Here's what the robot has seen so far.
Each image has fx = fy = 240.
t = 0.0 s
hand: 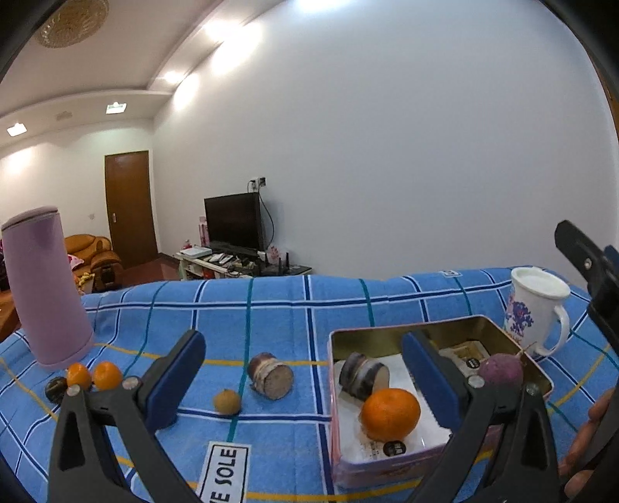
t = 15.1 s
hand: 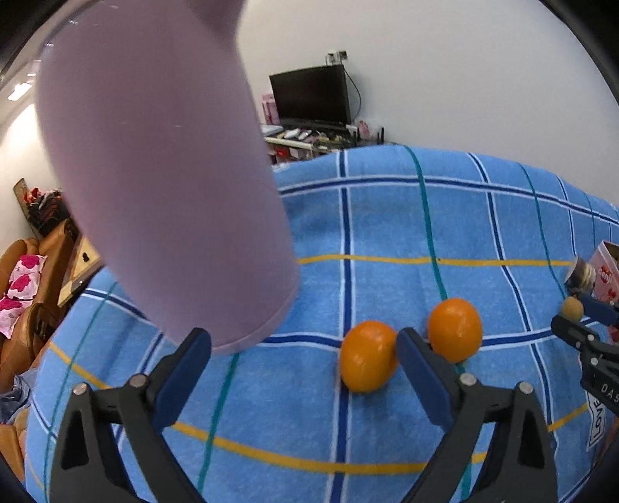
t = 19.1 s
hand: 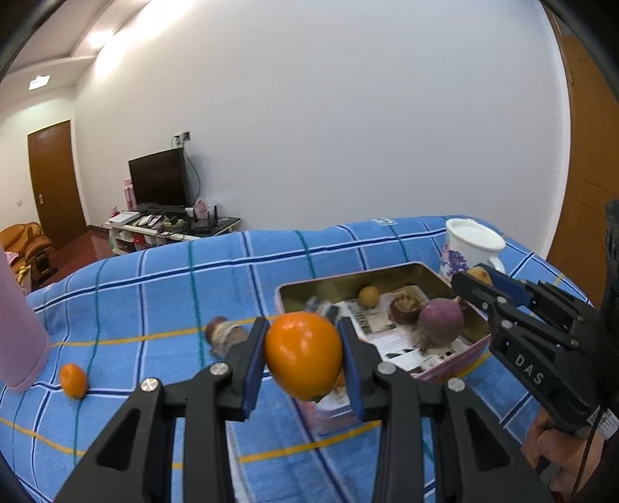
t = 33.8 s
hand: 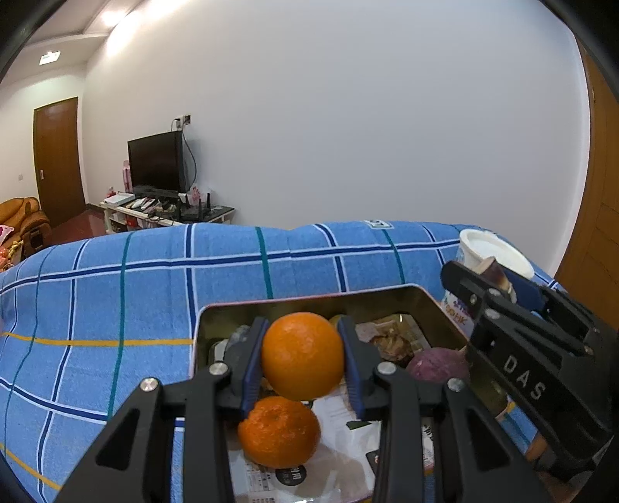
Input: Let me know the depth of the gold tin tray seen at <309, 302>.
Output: 18.8cm
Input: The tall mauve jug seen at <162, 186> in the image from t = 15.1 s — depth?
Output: 8.0cm
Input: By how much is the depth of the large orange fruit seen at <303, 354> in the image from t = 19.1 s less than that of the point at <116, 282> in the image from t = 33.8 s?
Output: 10.3cm
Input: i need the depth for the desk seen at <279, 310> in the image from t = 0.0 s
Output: 29.8cm
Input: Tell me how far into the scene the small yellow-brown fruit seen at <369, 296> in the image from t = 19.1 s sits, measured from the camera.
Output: 27.6cm
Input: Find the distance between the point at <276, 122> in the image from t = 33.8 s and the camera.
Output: 110.1cm
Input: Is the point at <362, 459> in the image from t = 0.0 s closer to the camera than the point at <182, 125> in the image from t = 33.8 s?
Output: yes
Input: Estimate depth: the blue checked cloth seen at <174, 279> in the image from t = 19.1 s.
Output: 27.4cm
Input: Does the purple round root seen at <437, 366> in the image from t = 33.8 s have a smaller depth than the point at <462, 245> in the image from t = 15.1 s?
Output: yes
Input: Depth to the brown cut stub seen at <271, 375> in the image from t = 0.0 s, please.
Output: 19.8cm
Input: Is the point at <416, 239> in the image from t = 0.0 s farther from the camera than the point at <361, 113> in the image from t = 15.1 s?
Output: no
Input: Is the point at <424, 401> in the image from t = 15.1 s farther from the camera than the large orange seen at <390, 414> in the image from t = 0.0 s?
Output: no
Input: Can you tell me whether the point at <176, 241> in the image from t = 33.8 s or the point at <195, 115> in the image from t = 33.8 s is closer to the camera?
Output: the point at <176, 241> in the image from t = 33.8 s
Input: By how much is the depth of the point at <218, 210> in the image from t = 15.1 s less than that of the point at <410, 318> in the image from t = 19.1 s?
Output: 14.5cm
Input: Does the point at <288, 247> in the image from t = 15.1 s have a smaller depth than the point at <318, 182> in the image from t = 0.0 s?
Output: yes
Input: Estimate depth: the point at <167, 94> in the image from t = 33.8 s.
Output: 124.9cm
